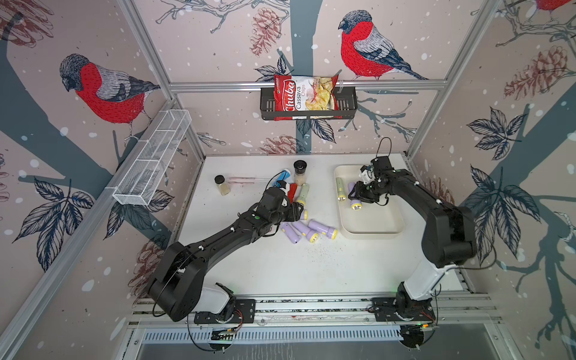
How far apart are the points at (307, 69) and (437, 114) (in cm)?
65.7
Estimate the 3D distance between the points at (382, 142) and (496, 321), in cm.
70.6
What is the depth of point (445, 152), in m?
0.968
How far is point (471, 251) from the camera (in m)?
0.490
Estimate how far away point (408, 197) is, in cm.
61.2
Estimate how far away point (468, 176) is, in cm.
83.2
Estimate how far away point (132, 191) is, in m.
0.697
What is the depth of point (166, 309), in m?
0.416
